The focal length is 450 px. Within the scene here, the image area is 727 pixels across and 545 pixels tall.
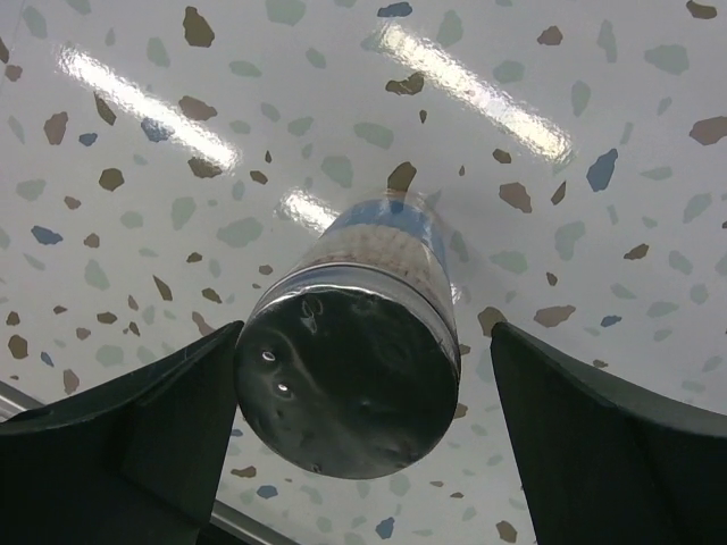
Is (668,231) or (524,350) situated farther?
(668,231)

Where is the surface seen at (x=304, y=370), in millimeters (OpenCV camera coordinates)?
(-16, 22, 108)

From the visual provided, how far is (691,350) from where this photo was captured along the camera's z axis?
25.3 centimetres

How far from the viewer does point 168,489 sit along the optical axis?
0.095 meters

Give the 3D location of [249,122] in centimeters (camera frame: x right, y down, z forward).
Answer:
(-6.5, -8.4, 23.6)

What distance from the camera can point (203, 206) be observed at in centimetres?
25.4

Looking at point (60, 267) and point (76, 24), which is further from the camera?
point (60, 267)

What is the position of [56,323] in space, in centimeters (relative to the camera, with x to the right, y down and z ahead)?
(-20.8, 2.9, 29.1)

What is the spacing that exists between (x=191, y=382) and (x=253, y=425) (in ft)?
0.069

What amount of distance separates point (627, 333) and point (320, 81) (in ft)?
0.716

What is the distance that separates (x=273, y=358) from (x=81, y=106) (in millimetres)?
223

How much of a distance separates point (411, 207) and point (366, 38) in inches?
3.44

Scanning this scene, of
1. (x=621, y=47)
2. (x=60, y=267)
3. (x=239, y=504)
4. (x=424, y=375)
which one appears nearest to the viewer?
(x=424, y=375)

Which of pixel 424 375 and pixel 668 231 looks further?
pixel 668 231

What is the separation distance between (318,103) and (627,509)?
0.215m

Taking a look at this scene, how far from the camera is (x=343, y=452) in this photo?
11.5 centimetres

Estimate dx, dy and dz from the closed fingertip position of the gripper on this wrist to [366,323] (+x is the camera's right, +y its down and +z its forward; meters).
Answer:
(0.000, -0.008, -0.047)

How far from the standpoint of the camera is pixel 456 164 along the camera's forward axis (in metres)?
0.233

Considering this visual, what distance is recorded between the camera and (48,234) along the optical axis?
270 millimetres

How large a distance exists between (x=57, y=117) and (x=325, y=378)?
0.798 feet

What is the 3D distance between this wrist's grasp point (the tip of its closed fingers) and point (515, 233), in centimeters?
12.8

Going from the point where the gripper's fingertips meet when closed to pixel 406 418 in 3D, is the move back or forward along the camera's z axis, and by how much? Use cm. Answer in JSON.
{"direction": "back", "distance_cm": 4.0}

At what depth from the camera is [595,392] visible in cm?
8.5

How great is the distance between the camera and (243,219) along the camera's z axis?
25.5 cm

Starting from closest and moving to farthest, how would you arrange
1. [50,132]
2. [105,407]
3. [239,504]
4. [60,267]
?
[105,407], [50,132], [60,267], [239,504]

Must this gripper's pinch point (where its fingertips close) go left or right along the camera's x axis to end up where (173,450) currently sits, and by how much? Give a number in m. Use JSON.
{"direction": "left", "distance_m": 0.042}

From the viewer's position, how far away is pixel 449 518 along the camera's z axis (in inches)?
12.24
